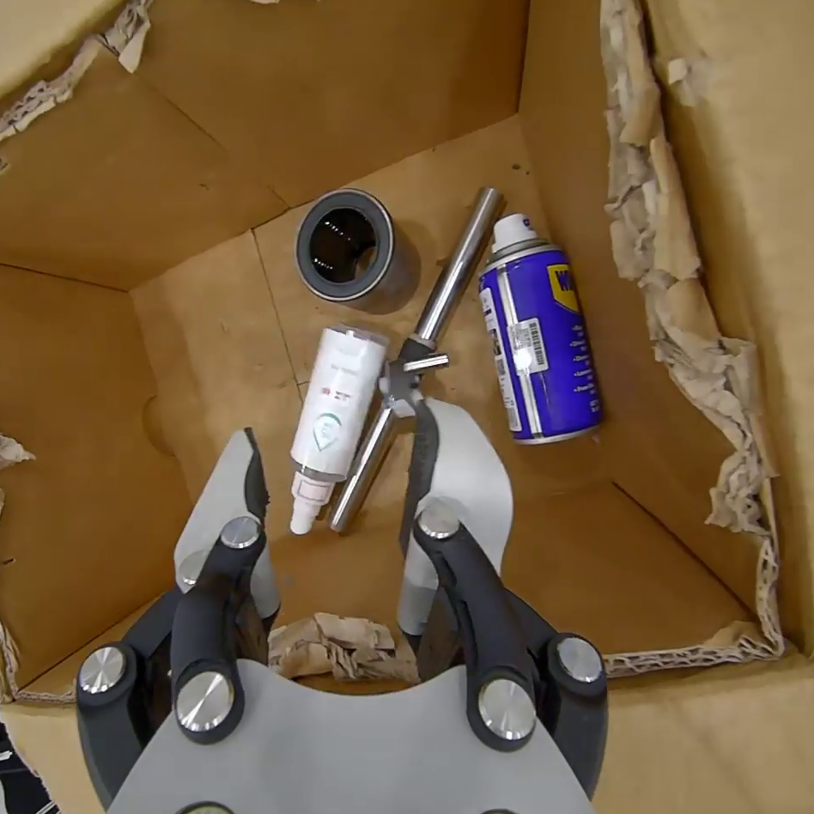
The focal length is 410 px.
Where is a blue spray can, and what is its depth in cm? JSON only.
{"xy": [543, 344], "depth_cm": 20.0}
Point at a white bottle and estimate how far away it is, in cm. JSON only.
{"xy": [334, 404], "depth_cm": 23.6}
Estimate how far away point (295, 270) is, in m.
0.274
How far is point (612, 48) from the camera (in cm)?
9.2
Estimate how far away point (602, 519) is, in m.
0.197
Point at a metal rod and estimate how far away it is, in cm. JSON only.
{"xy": [446, 275], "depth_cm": 23.8}
